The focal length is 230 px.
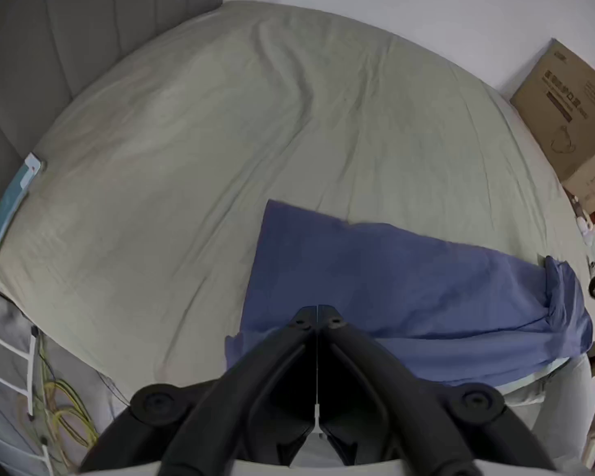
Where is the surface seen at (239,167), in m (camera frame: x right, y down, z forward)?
(-0.065, -0.076, 0.240)

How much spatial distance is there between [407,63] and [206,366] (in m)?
0.784

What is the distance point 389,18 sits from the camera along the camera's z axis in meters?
0.601

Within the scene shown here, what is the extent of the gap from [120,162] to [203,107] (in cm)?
13.5

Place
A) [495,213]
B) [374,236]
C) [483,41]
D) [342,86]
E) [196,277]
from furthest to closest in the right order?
[483,41] → [342,86] → [495,213] → [374,236] → [196,277]

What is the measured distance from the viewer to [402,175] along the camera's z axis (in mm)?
278

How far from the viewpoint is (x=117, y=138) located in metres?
0.230

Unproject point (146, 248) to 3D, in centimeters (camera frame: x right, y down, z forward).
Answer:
(-14.2, 1.4, 18.9)

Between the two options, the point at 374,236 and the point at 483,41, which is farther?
the point at 483,41

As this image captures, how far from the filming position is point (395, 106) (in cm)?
35.1

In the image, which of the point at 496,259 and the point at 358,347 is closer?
the point at 358,347

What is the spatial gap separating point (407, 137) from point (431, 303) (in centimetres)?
25.5

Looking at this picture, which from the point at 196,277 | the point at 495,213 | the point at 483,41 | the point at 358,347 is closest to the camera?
the point at 358,347

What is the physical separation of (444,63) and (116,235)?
1094 millimetres

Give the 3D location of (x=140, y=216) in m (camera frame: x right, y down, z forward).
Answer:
(-0.158, -0.017, 0.199)

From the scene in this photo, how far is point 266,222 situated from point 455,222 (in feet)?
0.810

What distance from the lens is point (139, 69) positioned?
0.984ft

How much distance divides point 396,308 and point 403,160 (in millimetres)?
206

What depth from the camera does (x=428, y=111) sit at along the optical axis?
0.373 m

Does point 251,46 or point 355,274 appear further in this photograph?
point 251,46

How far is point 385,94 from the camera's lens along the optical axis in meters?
0.364

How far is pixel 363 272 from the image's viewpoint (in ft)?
0.703

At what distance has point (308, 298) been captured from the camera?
7.75 inches
